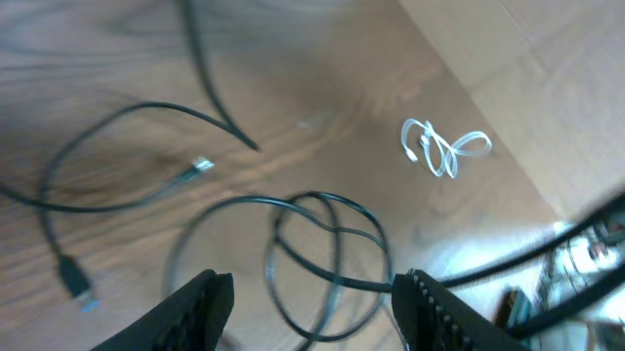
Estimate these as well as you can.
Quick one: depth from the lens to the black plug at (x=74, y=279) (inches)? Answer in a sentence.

The black plug at (x=74, y=279) sits 10.1 inches from the camera.

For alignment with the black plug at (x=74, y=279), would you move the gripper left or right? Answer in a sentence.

Relative to the end effector, the black plug at (x=74, y=279) falls on the left.

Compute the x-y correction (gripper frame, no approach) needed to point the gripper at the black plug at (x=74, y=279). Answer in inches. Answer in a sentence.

In gripper coordinates, pointing the fingers straight at the black plug at (x=74, y=279) calls for a shift of 7.7 inches left and 4.6 inches down.

